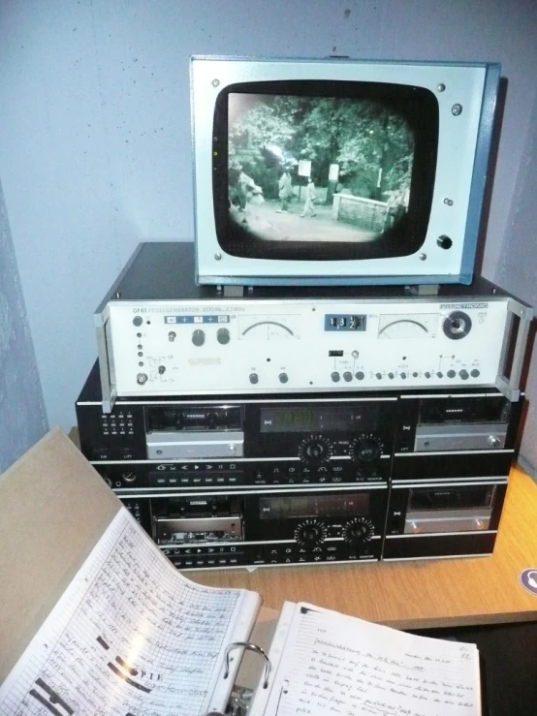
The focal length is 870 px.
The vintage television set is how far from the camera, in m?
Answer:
0.874 m, roughly.
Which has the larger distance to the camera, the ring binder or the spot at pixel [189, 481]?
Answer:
Farther: the spot at pixel [189, 481]
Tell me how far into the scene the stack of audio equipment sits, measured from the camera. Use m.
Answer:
Looks like 0.938 m.
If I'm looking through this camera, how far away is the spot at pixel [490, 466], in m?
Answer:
About 0.973 m.
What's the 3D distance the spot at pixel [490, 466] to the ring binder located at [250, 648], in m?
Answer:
Looks like 0.345 m.
